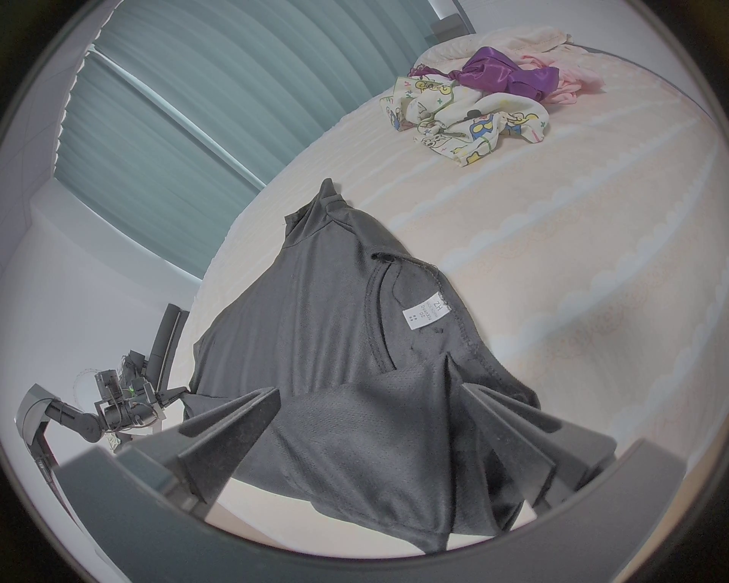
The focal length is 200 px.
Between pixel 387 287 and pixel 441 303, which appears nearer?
pixel 441 303

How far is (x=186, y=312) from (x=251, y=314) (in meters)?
2.31

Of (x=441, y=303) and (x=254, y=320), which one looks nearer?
(x=441, y=303)

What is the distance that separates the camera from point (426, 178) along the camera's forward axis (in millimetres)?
212

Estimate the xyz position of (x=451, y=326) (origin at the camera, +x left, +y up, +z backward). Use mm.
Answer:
(-58, -23, -124)

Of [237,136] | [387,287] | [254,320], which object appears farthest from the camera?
[237,136]

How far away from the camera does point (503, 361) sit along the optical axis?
100 millimetres

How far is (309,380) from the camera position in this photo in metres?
0.17

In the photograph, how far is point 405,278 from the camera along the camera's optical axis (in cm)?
16.3

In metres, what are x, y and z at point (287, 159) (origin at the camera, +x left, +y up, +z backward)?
(0.601, 1.033, -1.305)

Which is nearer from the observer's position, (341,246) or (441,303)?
(441,303)

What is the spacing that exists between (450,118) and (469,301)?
0.835 feet

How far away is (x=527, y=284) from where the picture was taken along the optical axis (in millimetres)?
108

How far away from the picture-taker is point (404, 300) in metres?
0.15

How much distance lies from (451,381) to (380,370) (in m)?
0.05

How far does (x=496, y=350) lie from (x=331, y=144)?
0.80m

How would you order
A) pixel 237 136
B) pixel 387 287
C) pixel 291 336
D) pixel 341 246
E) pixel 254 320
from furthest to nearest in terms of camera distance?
pixel 237 136 > pixel 254 320 > pixel 341 246 > pixel 291 336 > pixel 387 287

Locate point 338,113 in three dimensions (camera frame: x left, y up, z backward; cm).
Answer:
(17.7, 126.2, -109.2)

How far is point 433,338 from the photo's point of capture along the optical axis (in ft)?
0.42

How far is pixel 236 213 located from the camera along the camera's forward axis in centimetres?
159.0

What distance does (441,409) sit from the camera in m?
0.10

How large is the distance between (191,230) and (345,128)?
6.499 feet

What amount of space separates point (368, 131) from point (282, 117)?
1.15 metres
